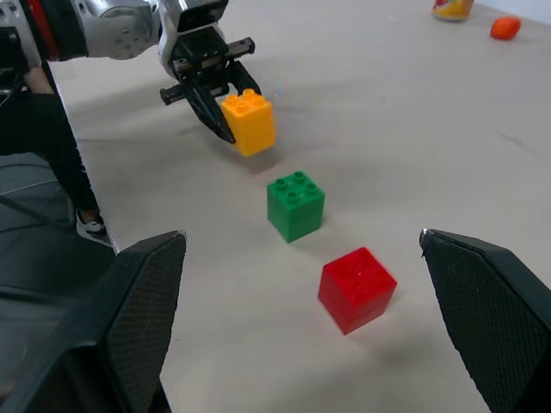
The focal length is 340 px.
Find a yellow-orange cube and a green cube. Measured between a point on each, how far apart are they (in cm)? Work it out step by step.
Yellow-orange cube: pixel (247, 122), depth ≈ 26.1 cm
Green cube: pixel (295, 206), depth ≈ 22.9 cm
Offset across the image ≈ 7.3 cm
Depth offset = 26.1 - 22.9 = 3.2 cm
Distance = √(offset across the image² + depth offset²) = √(7.3² + 3.2²) = 8.0 cm
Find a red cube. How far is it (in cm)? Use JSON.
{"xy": [355, 286], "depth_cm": 18.5}
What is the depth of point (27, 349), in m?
0.334
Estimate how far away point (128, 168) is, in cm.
31.2
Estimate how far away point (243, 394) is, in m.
0.177
